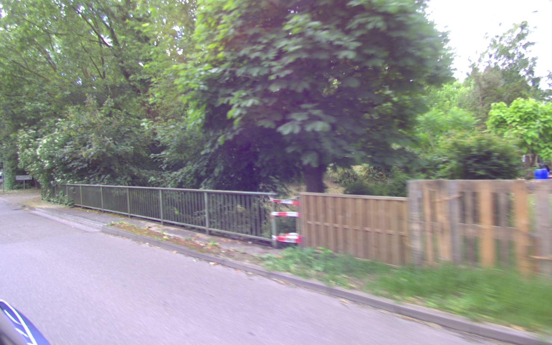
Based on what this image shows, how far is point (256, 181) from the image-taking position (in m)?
8.92

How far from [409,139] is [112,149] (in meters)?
11.1

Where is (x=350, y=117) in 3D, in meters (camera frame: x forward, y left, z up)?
(5.37, -1.30, 0.93)

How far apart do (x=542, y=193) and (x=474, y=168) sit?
12.4 ft

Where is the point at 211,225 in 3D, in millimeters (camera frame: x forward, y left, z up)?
(19597, 4091, -3273)

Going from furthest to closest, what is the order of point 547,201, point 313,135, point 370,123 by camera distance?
point 370,123 > point 313,135 > point 547,201

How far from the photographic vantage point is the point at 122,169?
14.7m

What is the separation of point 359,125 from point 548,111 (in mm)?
16575

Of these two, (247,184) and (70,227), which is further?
(70,227)

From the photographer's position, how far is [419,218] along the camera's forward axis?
412 centimetres

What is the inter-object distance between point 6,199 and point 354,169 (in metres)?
28.4

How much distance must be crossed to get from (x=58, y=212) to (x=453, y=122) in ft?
49.9

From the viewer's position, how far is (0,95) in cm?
1793

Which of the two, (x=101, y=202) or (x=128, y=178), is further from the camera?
(x=128, y=178)

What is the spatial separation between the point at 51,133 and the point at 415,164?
58.6 feet

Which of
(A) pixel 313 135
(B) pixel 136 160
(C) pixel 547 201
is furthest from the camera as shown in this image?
(B) pixel 136 160

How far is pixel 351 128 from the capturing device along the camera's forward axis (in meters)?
5.25

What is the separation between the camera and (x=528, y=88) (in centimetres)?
2220

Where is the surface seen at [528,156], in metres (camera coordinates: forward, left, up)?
(6.59, -5.28, 0.34)

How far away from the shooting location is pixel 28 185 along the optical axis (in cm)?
3245

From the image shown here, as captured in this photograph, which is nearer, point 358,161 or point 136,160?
point 358,161

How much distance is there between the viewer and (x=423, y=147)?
6320 millimetres

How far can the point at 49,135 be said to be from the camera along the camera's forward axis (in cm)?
1590
